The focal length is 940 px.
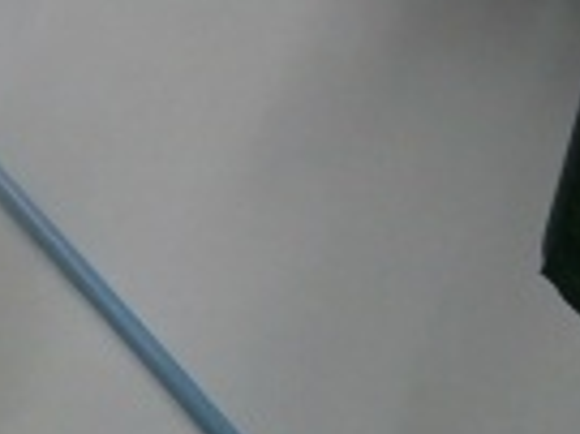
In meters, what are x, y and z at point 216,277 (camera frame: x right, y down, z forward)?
(-0.016, 0.013, 0.202)

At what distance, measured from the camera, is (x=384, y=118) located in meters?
0.241

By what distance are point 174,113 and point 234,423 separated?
7.2 centimetres

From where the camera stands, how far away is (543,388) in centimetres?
22.2

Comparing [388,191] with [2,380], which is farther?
[388,191]

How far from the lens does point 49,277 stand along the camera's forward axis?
0.613 ft

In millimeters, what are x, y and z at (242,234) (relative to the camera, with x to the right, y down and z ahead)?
(-11, 4, 210)

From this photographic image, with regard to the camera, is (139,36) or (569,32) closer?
(139,36)

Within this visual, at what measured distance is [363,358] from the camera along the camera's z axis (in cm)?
20.7

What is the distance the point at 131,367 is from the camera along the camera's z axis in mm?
186

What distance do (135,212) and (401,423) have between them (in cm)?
6.9

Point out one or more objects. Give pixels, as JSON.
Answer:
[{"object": "hanger", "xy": [83, 272]}]

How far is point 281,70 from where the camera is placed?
0.235 meters

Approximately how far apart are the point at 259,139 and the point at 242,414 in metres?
0.066

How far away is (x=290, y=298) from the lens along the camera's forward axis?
0.680 feet

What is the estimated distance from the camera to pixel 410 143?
9.45 inches

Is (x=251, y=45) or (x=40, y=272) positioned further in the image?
(x=251, y=45)

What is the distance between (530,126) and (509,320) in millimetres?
56
